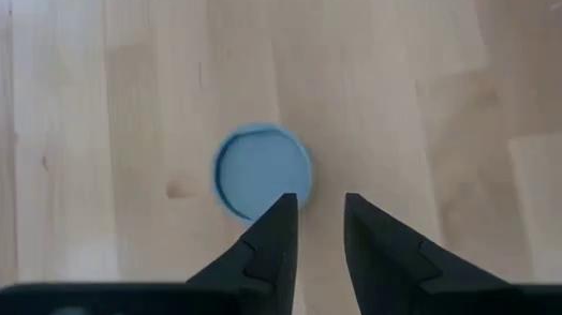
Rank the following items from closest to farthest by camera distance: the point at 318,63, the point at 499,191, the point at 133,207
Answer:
1. the point at 499,191
2. the point at 318,63
3. the point at 133,207

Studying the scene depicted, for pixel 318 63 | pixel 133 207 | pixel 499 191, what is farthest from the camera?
pixel 133 207

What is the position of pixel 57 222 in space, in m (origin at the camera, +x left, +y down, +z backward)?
(0.182, 0.053, -0.285)

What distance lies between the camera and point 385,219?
8.4 centimetres

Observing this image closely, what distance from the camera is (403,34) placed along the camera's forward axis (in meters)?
0.232

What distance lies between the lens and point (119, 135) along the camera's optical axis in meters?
0.277

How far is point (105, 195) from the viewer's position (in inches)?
10.86

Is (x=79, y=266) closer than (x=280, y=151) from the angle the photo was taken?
No

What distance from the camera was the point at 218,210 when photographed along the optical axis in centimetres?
25.3

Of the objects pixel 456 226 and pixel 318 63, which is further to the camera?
pixel 318 63

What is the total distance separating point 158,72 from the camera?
273 mm

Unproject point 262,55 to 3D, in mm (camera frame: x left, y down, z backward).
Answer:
(14, -76, -255)

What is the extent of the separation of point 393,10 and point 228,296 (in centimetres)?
24.6

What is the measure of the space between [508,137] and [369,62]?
0.329 ft

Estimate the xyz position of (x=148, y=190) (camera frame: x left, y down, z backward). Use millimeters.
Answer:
(101, 25, -267)

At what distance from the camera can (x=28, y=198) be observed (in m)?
0.294

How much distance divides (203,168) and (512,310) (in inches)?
9.26

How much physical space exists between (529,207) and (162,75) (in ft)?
0.887

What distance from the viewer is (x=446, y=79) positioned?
0.223 m

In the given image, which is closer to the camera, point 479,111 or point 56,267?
point 479,111

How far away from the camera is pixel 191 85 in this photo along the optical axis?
266 mm

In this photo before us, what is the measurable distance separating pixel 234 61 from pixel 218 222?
12.0cm

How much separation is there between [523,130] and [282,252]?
0.212 m
